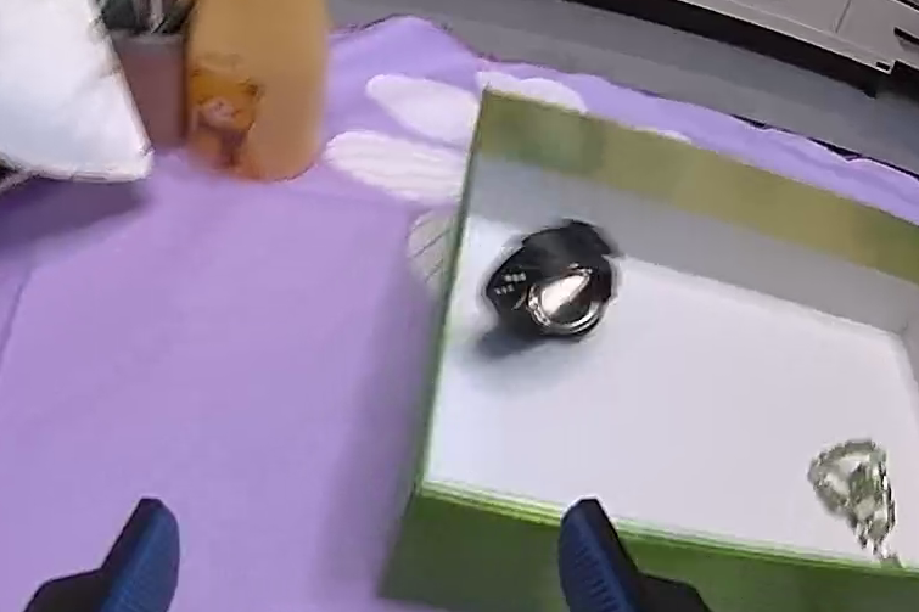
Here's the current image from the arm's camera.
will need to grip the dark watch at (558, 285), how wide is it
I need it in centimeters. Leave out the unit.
5.7
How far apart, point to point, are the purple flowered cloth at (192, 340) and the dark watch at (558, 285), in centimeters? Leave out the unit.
14.8
